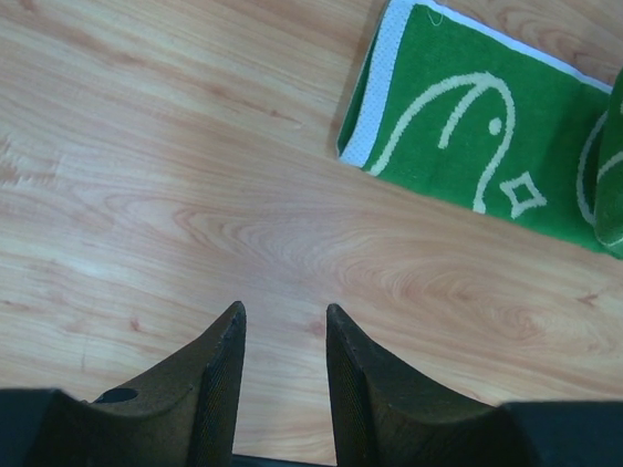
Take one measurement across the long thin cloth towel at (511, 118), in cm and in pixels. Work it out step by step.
Actual span ≈ 12.2 cm
Endpoints: (480, 213), (534, 50)
Span in pixels = √((534 − 480)² + (213 − 50)²) = 172 px
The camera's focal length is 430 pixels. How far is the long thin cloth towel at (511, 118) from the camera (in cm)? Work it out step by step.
Distance = focal length × actual span ÷ span in pixels = 430 × 12.2 ÷ 172 = 30.5 cm
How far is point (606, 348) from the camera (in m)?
0.415
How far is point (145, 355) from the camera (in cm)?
29.8
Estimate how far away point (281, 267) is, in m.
0.307
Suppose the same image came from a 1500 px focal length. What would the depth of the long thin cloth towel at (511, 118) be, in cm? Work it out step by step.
Distance = focal length × actual span ÷ span in pixels = 1500 × 12.2 ÷ 172 = 106.4 cm
